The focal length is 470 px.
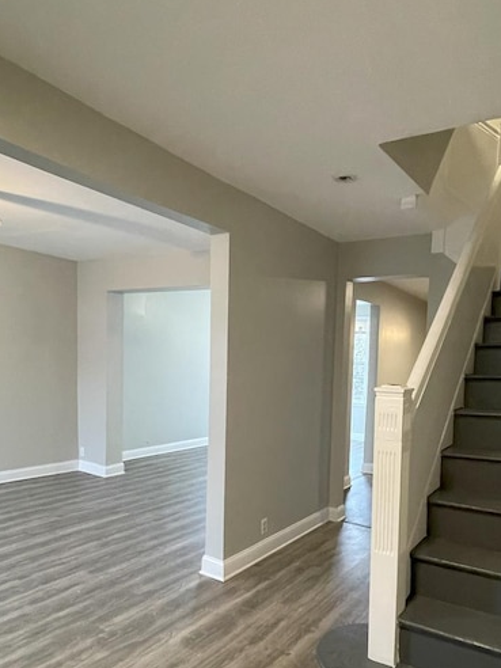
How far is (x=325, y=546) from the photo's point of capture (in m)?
3.56

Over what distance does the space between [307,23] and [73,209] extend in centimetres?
266

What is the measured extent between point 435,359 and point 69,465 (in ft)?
17.0

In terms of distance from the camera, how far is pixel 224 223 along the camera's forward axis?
3079 millimetres

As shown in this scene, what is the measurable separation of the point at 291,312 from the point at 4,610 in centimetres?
267

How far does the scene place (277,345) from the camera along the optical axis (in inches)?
139

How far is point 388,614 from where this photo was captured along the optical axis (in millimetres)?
1793

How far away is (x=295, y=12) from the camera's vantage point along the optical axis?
5.33ft

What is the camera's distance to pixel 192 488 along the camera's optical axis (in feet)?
17.3

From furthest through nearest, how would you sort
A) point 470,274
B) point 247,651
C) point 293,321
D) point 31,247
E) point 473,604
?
point 31,247
point 293,321
point 470,274
point 247,651
point 473,604

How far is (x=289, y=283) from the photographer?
12.1ft

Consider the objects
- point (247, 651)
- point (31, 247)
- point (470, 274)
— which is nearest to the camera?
point (247, 651)

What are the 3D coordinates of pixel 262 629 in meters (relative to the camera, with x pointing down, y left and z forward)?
(1.65, -0.07, 2.38)

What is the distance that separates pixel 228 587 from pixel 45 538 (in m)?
1.71

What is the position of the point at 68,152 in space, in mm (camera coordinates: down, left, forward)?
(-730, 749, 2223)

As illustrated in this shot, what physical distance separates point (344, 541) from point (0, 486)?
3.83 metres

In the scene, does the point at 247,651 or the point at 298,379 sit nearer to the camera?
the point at 247,651

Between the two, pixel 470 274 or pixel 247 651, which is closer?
pixel 247 651

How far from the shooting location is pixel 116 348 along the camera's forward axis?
19.5 feet

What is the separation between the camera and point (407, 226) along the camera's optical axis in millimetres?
3689

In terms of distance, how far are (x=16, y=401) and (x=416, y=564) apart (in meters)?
4.98

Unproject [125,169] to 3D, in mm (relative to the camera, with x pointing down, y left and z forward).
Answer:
(-746, 572, 2456)

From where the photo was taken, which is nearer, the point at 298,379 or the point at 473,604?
the point at 473,604
